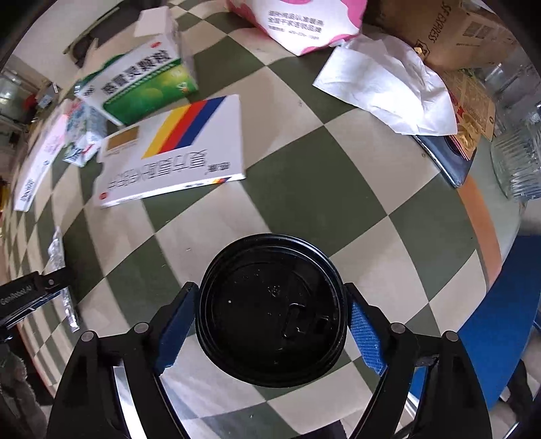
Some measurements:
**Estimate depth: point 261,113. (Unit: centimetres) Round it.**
14

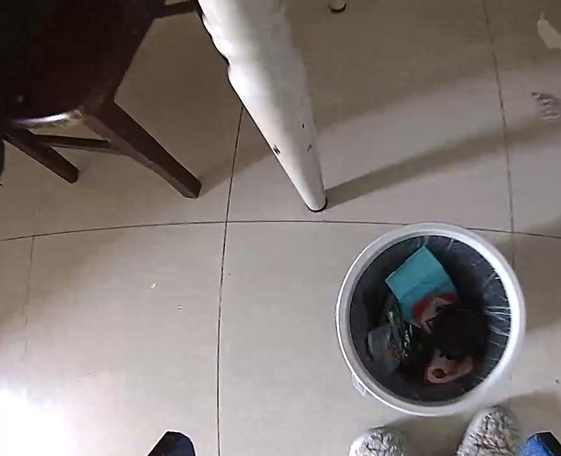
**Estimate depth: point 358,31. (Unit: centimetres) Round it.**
94

